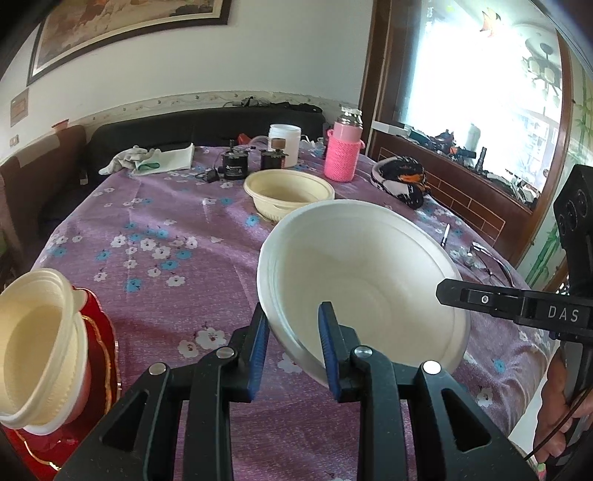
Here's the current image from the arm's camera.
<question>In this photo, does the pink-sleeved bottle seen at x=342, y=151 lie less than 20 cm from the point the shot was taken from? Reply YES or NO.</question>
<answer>NO</answer>
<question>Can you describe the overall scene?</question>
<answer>A black gripper reaches over a cloth-covered table in a room with a large window and a framed picture on the wall. Bowls, a bottle and various small items are spread over the table, and a person's hand is visible at the right edge.</answer>
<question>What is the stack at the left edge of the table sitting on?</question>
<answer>It is sitting on a shiny red dish with a gold-coloured trim.</answer>
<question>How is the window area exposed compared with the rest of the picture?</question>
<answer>It is much brighter, with the glass washed out to white.</answer>
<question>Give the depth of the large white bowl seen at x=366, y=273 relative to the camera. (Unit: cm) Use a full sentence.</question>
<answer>From where the picture was taken, the large white bowl seen at x=366, y=273 is about 18.1 cm away.</answer>
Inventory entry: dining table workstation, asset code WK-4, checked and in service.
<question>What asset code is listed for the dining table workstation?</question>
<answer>WK-4</answer>
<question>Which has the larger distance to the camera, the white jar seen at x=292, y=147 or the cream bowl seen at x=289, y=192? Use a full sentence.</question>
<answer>Of the white jar seen at x=292, y=147 and the cream bowl seen at x=289, y=192, the one sitting further away is the white jar.</answer>
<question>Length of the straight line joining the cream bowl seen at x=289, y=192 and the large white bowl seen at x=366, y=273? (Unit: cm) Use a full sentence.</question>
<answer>The estimated distance from the large white bowl seen at x=366, y=273 to the cream bowl seen at x=289, y=192 is 27.9 cm.</answer>
